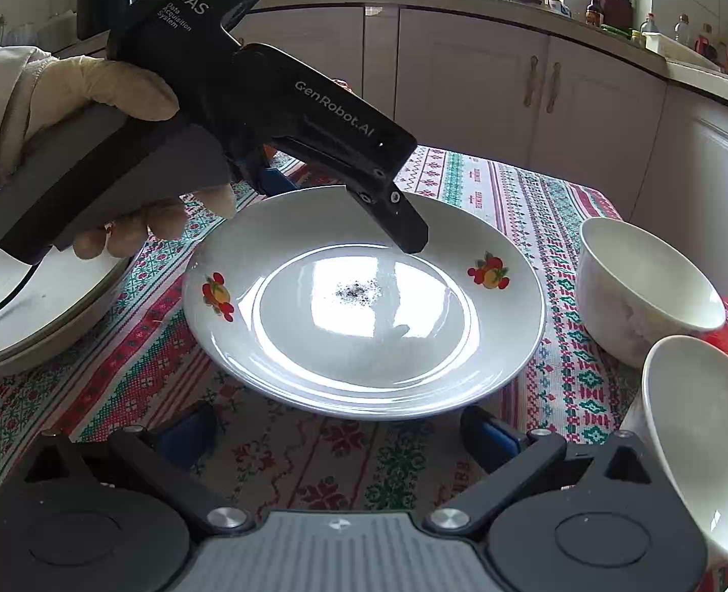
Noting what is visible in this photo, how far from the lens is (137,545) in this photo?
0.040m

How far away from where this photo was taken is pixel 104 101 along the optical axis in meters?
0.115

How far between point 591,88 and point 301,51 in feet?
2.517

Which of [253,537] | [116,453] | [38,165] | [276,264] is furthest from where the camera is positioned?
[276,264]

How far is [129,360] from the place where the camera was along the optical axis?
16.5 centimetres

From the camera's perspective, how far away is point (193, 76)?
124 millimetres

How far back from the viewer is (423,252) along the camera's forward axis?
0.783 feet

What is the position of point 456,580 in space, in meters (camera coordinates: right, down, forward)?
(0.014, 0.039, 0.040)

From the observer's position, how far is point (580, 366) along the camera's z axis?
179mm

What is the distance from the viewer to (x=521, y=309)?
0.581 feet

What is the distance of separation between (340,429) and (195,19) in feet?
0.590

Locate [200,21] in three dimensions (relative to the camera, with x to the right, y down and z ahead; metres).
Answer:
(-0.063, -0.112, 0.111)

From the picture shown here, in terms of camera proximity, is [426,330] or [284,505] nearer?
[284,505]

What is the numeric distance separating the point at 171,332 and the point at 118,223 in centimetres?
6.8

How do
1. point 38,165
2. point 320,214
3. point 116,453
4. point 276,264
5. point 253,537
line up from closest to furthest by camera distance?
point 253,537
point 116,453
point 38,165
point 276,264
point 320,214

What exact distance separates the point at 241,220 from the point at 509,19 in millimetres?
889

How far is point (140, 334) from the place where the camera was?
18.0 cm

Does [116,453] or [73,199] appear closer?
[116,453]

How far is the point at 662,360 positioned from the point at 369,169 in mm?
145

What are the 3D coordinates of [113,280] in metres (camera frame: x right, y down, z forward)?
(-0.125, -0.010, 0.160)

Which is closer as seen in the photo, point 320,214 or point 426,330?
point 426,330

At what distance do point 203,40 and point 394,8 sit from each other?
0.885m

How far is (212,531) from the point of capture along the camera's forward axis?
0.050 metres
